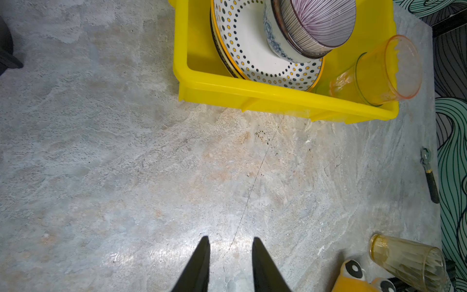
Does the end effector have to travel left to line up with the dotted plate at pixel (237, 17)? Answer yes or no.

No

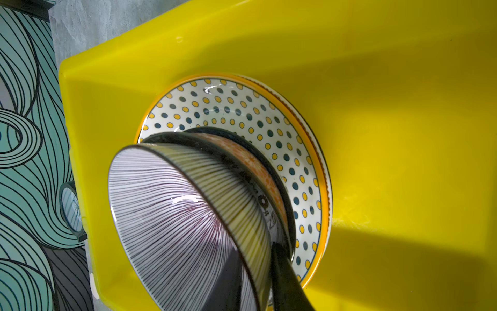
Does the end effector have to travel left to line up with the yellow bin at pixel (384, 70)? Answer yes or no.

No

